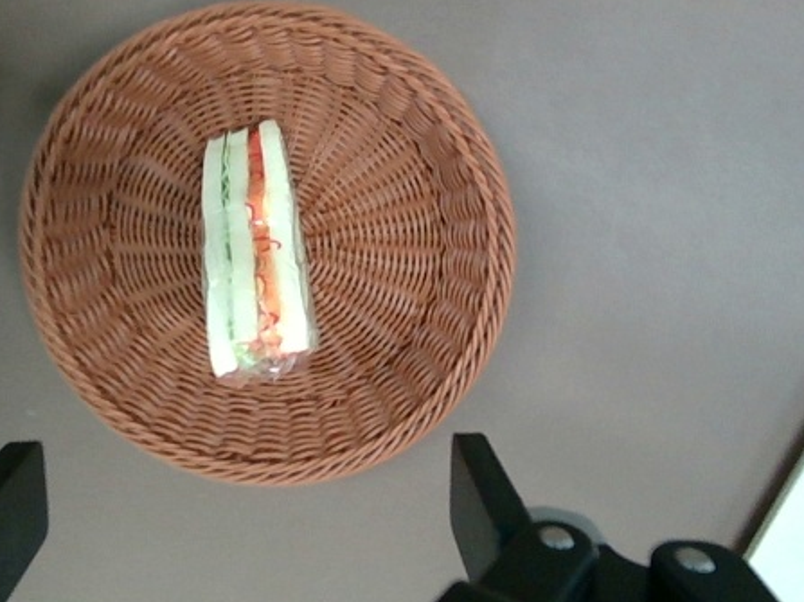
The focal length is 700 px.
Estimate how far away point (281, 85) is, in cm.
43.4
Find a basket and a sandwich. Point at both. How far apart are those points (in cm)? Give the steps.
Basket: pixel (436, 308), depth: about 45.3 cm
Sandwich: pixel (254, 248), depth: about 37.2 cm
Gap across the image: about 11.5 cm
Depth gap = 45.3 - 37.2 = 8.1 cm
Straight-line distance = sqrt(gap across the image^2 + depth gap^2) = sqrt(11.5^2 + 8.1^2) = 14.1 cm
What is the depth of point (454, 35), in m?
0.443
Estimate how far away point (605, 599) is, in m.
0.098
